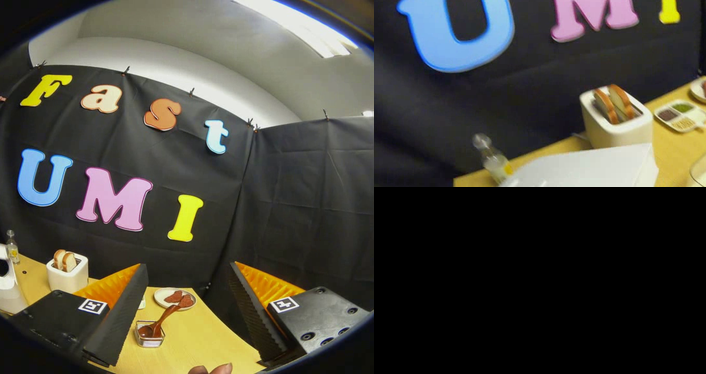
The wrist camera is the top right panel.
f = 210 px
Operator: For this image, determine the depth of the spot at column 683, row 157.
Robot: 40.9 centimetres
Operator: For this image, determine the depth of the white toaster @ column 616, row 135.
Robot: 39.2 centimetres
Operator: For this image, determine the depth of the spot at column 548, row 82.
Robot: 64.7 centimetres
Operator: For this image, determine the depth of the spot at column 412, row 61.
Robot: 49.5 centimetres
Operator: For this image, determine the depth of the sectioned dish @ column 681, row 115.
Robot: 54.5 centimetres
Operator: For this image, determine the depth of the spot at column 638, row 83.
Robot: 71.9 centimetres
